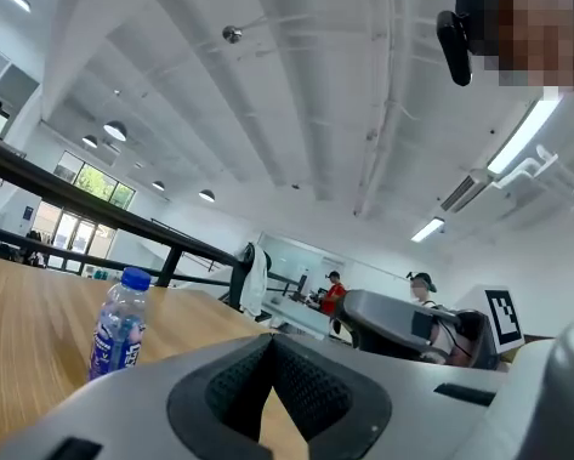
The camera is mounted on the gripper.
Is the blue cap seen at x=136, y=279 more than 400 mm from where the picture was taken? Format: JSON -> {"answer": false}
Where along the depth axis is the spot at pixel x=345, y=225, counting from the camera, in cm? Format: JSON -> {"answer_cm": 521.0}
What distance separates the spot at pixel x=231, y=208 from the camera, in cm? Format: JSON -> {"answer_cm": 603.0}
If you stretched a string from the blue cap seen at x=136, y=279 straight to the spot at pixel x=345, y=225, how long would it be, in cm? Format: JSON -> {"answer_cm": 536.3}
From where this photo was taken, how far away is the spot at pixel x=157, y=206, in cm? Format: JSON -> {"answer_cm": 628.1}
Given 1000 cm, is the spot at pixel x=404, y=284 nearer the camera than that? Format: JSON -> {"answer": true}
